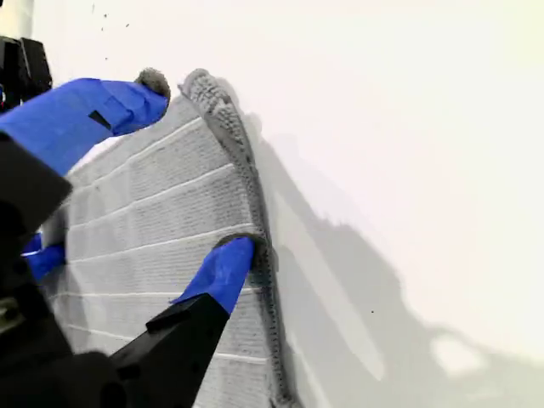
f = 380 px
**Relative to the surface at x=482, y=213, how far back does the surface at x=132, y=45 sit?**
about 11.3 cm

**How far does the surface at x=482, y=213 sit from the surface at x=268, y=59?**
about 9.0 cm

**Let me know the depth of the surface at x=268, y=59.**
about 14.3 cm

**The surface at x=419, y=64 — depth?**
about 10.7 cm

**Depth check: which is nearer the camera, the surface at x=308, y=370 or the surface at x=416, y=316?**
the surface at x=416, y=316

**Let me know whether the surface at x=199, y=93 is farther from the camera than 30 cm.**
no

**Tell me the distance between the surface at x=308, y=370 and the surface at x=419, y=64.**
about 10.8 cm

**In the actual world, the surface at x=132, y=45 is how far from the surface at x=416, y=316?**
about 19.9 cm

